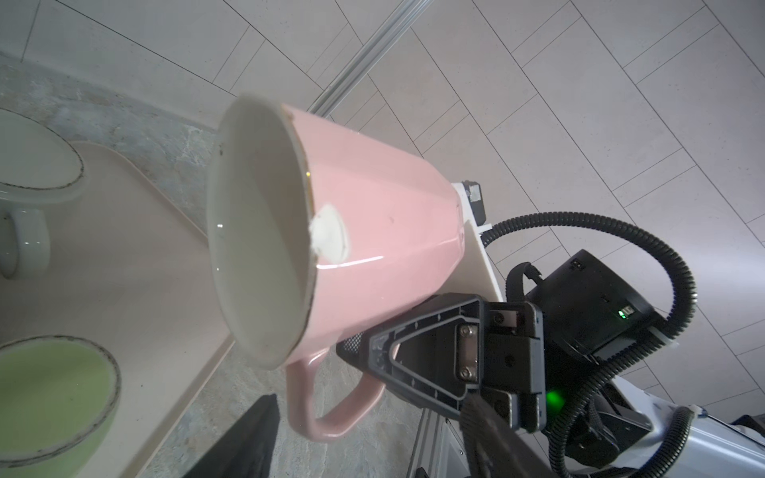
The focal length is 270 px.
### tool tip to the green mug near 59,374, distance please
In inches, please.
6.5

### how much distance between gripper fingers and the pink mug near 336,233
In inches, please.
2.4

